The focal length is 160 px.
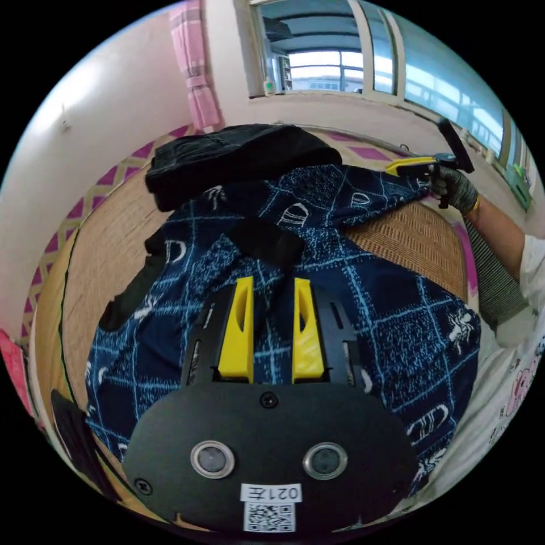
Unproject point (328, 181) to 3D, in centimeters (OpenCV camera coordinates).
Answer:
(11.4, -20.7, 29.6)

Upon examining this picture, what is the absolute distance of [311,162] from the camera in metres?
0.281

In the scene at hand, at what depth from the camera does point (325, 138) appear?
0.667 m

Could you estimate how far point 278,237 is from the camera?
24.0 cm

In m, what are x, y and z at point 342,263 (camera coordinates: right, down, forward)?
(0.094, -0.020, 0.214)

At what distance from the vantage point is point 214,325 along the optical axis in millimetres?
80

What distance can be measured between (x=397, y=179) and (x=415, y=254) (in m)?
0.334

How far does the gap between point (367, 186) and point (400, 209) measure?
10.2 centimetres

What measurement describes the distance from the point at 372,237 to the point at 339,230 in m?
0.068

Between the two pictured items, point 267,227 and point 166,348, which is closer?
point 166,348

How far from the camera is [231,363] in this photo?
0.064 meters

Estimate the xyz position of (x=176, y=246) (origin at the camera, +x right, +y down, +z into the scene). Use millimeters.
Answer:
(-187, -60, 263)

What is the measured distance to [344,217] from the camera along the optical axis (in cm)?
24.5

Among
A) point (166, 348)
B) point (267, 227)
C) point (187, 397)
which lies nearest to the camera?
point (187, 397)

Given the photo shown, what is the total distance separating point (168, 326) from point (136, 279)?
15.5 cm

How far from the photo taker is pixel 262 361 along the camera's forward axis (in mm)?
166

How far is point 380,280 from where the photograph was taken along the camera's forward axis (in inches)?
7.56

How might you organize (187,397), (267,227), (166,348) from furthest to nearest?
(267,227) > (166,348) > (187,397)

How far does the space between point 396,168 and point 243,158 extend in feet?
1.711

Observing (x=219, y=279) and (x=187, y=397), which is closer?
(x=187, y=397)

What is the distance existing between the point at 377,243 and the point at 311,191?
16.3cm

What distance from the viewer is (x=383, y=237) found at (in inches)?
9.66

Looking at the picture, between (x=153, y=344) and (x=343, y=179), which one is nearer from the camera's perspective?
(x=153, y=344)
